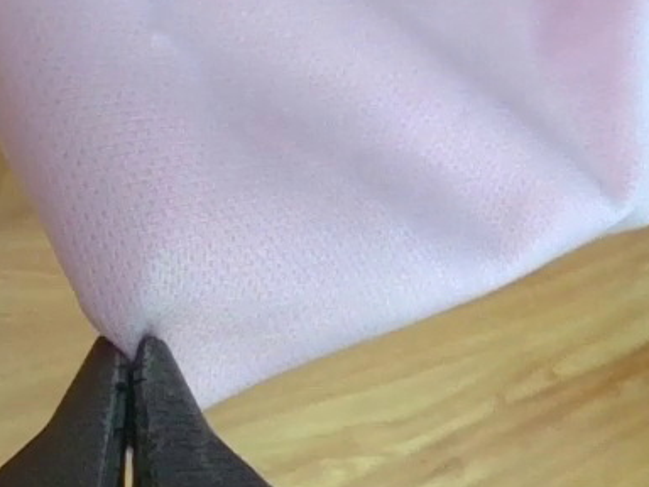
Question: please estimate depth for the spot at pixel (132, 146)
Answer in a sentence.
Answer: The camera sees the spot at pixel (132, 146) at a depth of 5.7 in.

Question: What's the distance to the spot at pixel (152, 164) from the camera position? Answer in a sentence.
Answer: The camera sees the spot at pixel (152, 164) at a depth of 5.7 in.

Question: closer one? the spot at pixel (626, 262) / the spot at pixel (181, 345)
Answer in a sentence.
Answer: Out of the spot at pixel (626, 262) and the spot at pixel (181, 345), closest to the camera is the spot at pixel (181, 345).

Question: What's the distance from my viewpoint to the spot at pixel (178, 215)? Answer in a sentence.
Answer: The range from the camera to the spot at pixel (178, 215) is 5.7 in.

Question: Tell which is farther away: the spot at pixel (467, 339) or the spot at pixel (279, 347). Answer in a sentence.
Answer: Between the spot at pixel (467, 339) and the spot at pixel (279, 347), the one lying at greater depth is the spot at pixel (467, 339).

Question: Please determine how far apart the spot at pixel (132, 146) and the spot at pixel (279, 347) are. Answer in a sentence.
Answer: The spot at pixel (132, 146) and the spot at pixel (279, 347) sit about 1.4 in from each other.

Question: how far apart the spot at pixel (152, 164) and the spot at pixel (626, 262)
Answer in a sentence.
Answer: The Euclidean distance from the spot at pixel (152, 164) to the spot at pixel (626, 262) measures 10.3 in.

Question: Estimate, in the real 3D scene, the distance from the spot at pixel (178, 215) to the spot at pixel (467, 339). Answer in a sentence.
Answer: Measured point to point, the spot at pixel (178, 215) and the spot at pixel (467, 339) are 7.8 in apart.

